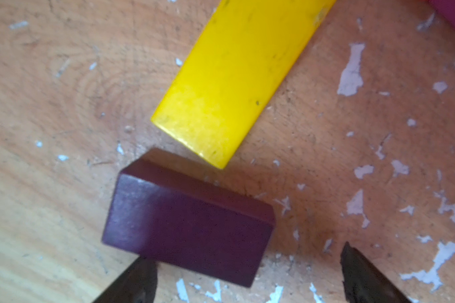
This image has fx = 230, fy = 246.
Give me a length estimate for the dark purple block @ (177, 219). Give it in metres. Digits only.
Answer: 0.058
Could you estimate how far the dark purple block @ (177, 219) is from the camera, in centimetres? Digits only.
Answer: 8.2
